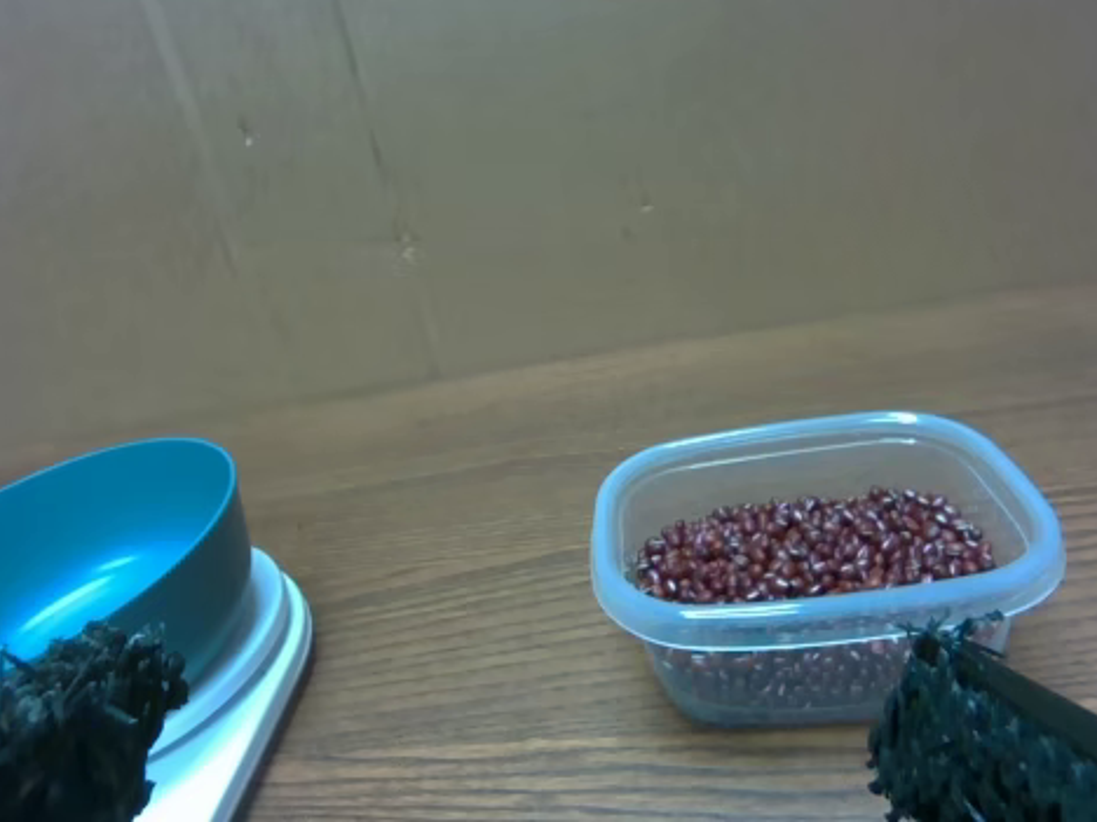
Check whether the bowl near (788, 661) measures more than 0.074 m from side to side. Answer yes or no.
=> yes
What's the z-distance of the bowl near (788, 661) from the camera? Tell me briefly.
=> From where the picture was taken, the bowl near (788, 661) is about 0.251 m away.
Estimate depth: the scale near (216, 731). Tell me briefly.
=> From where the picture was taken, the scale near (216, 731) is about 0.311 m away.
